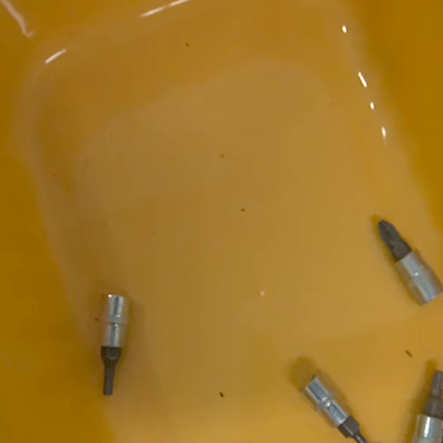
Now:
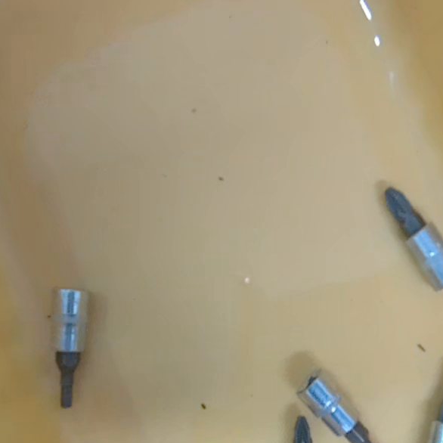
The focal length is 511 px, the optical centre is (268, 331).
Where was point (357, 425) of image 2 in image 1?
[349, 419]
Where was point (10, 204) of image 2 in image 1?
[69, 226]
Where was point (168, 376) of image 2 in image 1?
[194, 372]
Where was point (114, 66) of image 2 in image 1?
[159, 119]
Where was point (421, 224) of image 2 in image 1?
[408, 249]
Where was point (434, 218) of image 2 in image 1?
[418, 245]
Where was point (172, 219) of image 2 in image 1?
[202, 242]
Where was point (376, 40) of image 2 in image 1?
[371, 104]
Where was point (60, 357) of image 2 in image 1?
[105, 352]
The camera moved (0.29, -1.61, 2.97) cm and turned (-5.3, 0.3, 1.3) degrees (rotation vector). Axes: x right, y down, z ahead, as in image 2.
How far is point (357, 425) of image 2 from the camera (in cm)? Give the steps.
In image 1: (349, 419)
Lens distortion: small, but non-square pixels can throw off triangulation
Estimated depth ≈ 15.7 cm
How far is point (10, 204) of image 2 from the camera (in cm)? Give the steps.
In image 1: (69, 226)
Lens distortion: small, but non-square pixels can throw off triangulation
Estimated depth ≈ 15.6 cm
